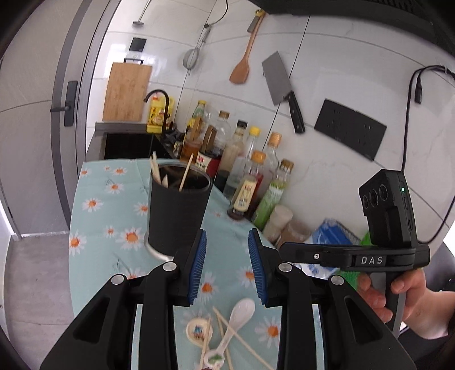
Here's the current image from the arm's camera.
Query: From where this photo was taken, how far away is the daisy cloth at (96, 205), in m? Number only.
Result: 0.353
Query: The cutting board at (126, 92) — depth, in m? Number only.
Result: 0.775
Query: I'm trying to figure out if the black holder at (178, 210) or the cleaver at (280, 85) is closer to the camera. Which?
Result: black holder
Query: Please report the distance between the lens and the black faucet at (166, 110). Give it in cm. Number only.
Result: 86.8
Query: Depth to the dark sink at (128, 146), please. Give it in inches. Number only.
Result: 35.7
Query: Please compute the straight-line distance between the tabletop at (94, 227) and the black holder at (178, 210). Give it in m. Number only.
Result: 0.229
